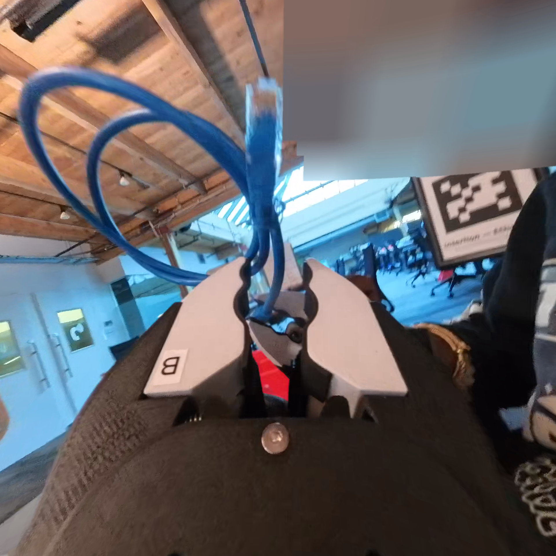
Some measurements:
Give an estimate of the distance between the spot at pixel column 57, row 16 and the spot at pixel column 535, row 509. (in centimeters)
The distance is about 270.7 cm.
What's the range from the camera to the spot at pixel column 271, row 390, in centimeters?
Estimated at 50.1 cm.
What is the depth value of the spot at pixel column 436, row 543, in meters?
I'd say 0.037 m.
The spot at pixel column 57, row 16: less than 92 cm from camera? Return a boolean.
False
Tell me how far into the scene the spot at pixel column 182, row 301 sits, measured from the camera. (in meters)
Around 0.095 m.
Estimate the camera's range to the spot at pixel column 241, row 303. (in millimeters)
I'd say 96 mm.
